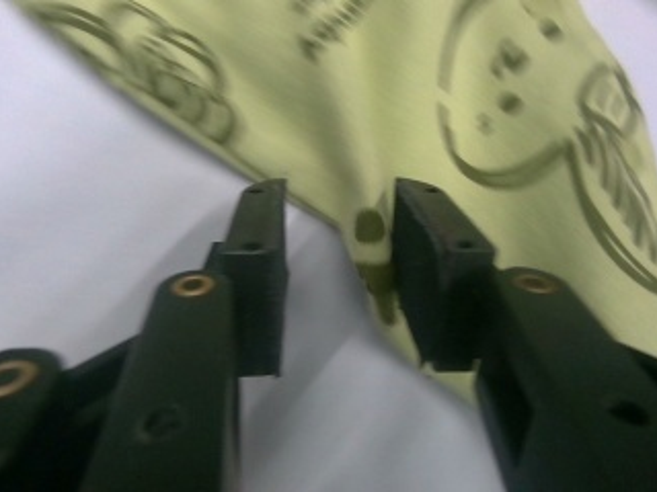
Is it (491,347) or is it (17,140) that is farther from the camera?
(17,140)

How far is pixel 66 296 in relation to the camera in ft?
0.331

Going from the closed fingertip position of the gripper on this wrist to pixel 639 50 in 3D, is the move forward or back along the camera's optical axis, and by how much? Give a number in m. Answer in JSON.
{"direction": "forward", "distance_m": 0.036}

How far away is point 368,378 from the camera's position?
11.2 cm

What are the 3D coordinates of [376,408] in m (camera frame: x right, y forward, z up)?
(0.012, 0.111, -0.041)

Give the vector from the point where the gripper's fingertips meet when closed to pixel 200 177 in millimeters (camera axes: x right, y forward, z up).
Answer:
(-34, 3, 13)

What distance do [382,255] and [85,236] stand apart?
2.77 inches

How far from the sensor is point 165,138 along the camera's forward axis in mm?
111

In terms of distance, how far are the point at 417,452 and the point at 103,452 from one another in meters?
0.084

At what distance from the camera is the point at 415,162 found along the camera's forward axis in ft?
0.369

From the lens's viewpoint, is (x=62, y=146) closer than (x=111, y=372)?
No

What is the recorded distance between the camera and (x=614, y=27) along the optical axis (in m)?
0.143

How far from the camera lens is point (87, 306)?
0.333 feet

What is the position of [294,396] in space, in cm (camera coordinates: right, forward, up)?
(-0.8, 10.8, -3.7)

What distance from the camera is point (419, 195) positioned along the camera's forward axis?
0.097m

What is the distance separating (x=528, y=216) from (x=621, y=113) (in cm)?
3.5

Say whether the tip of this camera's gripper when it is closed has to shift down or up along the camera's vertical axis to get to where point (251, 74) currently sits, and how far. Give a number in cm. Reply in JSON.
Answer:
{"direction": "up", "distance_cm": 3.9}

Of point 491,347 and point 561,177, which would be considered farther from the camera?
point 561,177

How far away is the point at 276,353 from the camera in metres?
0.082

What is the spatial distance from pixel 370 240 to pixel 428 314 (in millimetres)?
25

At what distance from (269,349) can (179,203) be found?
0.048 meters

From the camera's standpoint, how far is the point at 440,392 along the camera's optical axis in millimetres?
115

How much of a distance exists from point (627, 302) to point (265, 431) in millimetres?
87

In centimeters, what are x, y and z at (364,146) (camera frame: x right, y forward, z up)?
(0.8, 10.1, 2.2)

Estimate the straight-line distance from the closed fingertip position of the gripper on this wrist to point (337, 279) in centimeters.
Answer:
1.5
